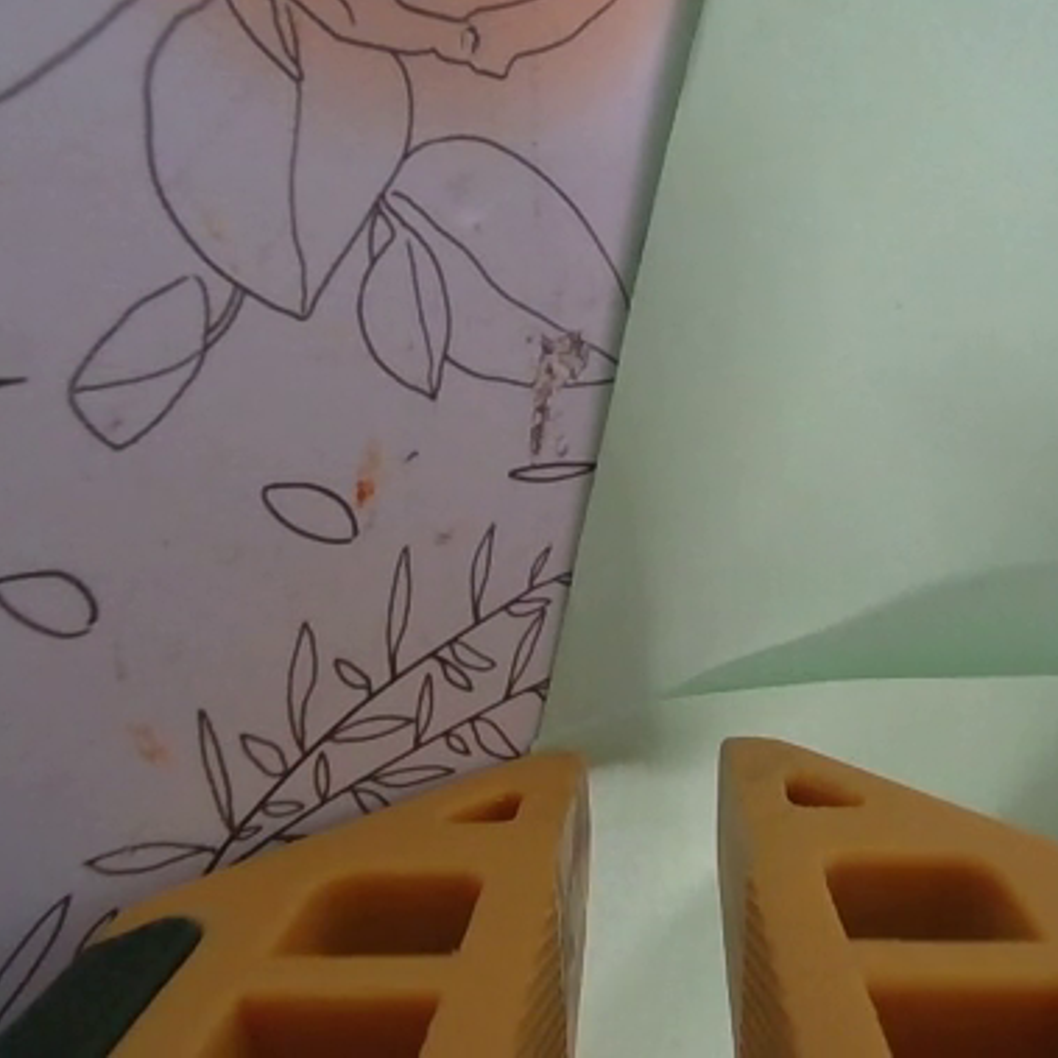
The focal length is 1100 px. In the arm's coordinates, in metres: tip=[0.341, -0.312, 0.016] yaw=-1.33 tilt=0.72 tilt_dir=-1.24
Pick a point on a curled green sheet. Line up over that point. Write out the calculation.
Curled green sheet: at (950, 512)
Where the gripper would land: (621, 773)
Error right in the picture ~ 0.046 m
Error up in the picture ~ 0.009 m
Picture right, in the arm's axes = (cos(yaw), sin(yaw)) = (cos(-1.33), sin(-1.33)) = (0.238, -0.971)
Picture up, in the arm's axes = (-sin(yaw), cos(yaw)) = (0.971, 0.238)
Move = error right * picture right + error up * picture up = 0.046 * (0.238, -0.971) + 0.009 * (0.971, 0.238) = (0.020, -0.043) m
Target = tip + move = (0.341, -0.312) + (0.020, -0.043) = (0.361, -0.355) m
Length of the move = sqrt(0.020**2 + (-0.043)**2) = 0.047 m
Lined up before the move (within 0.02 m)? 0.047 >= 0.02, so no
